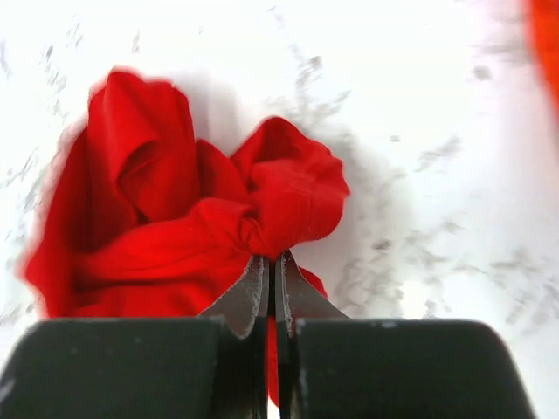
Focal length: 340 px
* **distance camera to the spot at (x=330, y=125):** 28.1 cm.
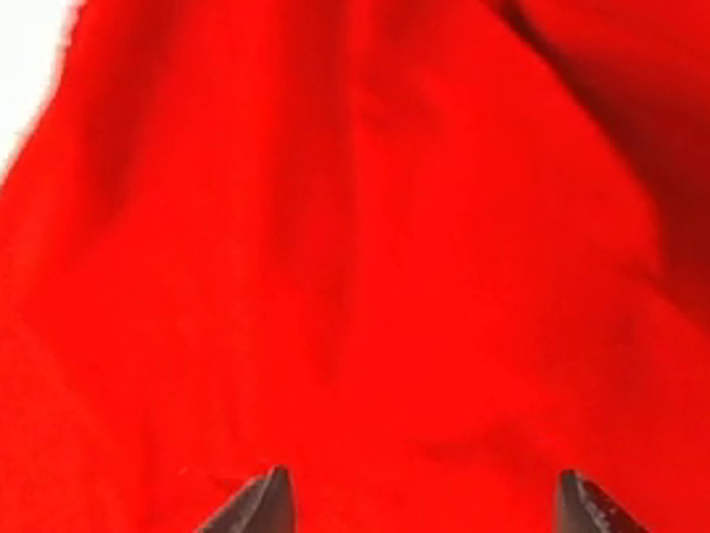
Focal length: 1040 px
* **distance camera to the spot at (x=473, y=193):** 25.5 cm.
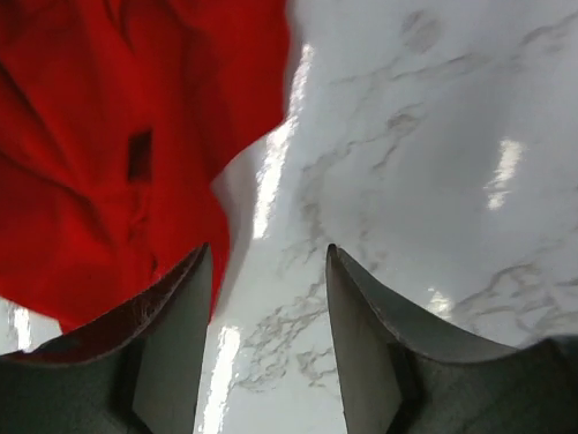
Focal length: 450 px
* **distance camera to the spot at (x=55, y=89):** 16.6 cm.
